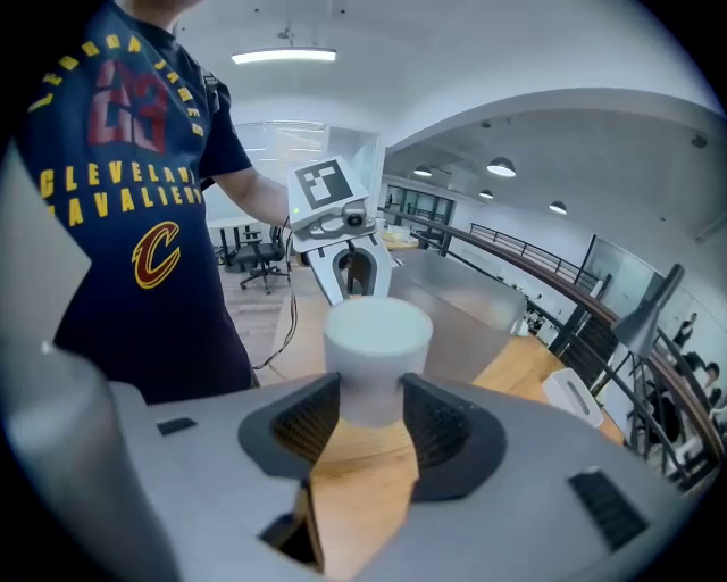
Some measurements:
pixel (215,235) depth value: 100 in
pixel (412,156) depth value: 186 in
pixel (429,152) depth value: 184 in
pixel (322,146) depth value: 95 in
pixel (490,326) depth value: 9 in
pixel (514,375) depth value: 16 in
